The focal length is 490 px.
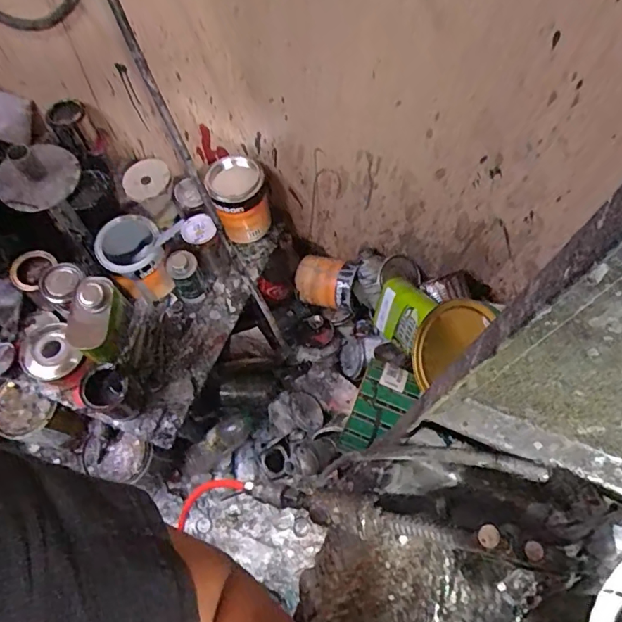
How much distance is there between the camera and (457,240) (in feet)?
2.990

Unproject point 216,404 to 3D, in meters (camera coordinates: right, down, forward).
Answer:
(-0.232, 0.230, 1.192)

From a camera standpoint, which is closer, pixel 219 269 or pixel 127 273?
pixel 127 273

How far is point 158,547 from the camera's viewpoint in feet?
0.817

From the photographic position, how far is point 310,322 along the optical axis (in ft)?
3.651

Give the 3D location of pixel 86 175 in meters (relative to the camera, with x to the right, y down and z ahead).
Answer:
(-0.463, -0.280, 1.004)

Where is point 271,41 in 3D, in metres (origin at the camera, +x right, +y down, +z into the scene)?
(-0.054, -0.370, 0.667)

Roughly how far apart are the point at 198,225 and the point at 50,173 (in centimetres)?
25.9

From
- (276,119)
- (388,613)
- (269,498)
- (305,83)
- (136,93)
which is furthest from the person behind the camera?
(136,93)

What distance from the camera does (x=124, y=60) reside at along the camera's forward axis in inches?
32.07

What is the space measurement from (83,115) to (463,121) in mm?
720

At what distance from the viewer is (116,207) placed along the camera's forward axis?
36.78 inches

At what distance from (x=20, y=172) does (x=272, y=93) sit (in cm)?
38.4

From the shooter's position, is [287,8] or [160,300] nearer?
[287,8]

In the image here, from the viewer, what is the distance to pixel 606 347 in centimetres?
23.6

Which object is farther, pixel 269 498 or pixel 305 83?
pixel 305 83

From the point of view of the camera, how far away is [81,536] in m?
0.211

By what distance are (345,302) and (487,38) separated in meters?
0.575

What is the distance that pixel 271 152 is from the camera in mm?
886

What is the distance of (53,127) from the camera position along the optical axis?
93.1 centimetres

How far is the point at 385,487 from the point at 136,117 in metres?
0.897

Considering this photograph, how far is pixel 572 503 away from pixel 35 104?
1.136 metres

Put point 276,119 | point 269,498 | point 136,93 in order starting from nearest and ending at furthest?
1. point 269,498
2. point 276,119
3. point 136,93
